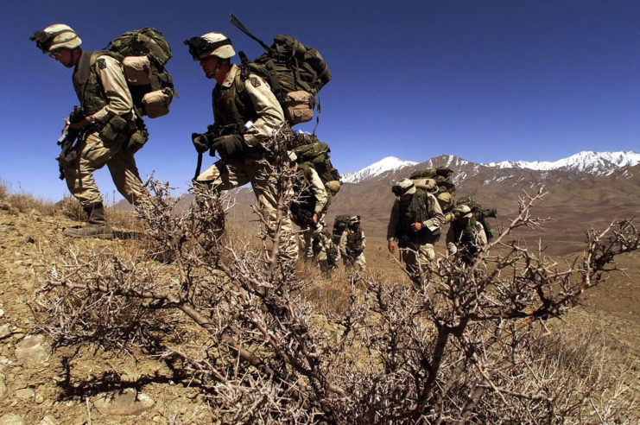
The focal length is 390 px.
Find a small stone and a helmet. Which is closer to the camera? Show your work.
Small stone: at (123, 402), depth ≈ 140.0 cm
Helmet: at (210, 46), depth ≈ 233.4 cm
Depths: 140.0 < 233.4
Closer: small stone
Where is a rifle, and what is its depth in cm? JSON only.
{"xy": [71, 141], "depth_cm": 273.5}
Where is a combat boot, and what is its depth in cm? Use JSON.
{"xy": [92, 225], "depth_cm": 289.8}
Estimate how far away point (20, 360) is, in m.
1.488
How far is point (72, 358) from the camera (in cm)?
152.0
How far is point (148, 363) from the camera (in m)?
1.591
